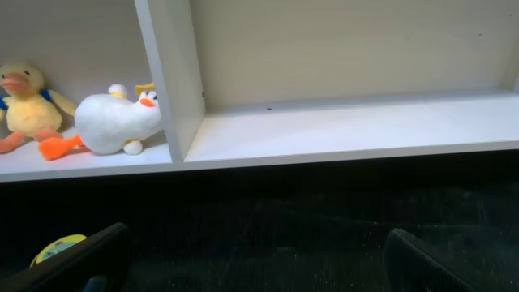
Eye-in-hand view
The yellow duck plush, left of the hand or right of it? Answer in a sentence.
Relative to the end effector, the yellow duck plush falls on the left.
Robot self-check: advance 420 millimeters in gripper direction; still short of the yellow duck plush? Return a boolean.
false
